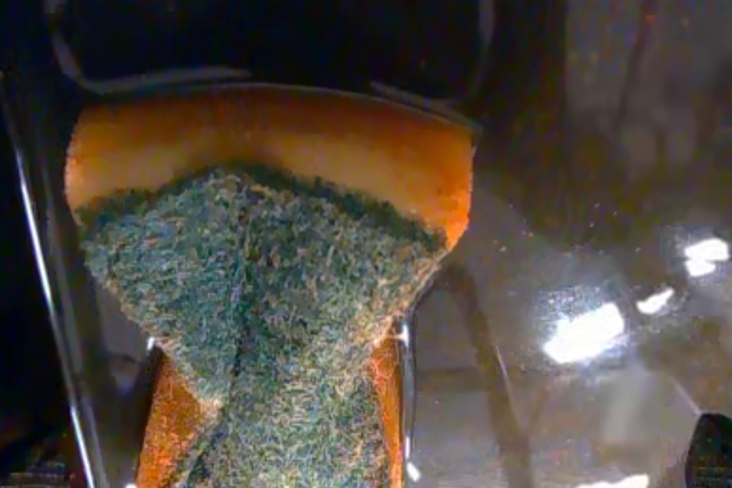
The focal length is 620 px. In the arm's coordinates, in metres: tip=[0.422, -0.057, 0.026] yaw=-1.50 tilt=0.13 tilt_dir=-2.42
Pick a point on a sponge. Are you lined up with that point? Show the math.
Sponge: at (267, 201)
Where the gripper would land: (374, 320)
Gap right in the image: about -0.014 m
Gap up in the image: about 0.048 m
Image right, in the arm's axes = (cos(yaw), sin(yaw)) = (cos(-1.50), sin(-1.50)) = (0.071, -0.997)
Image up, in the arm's axes = (-sin(yaw), cos(yaw)) = (0.997, 0.071)
Move = gap right * image right + gap up * image up = -0.014 * (0.071, -0.997) + 0.048 * (0.997, 0.071) = (0.047, 0.017) m
Goal = tip + move = (0.422, -0.057) + (0.047, 0.017) = (0.469, -0.040) m
Length of the move = sqrt(0.047^2 + 0.017^2) = 0.050 m
Lined up (within 0.02 m)? 0.050 >= 0.02, so no
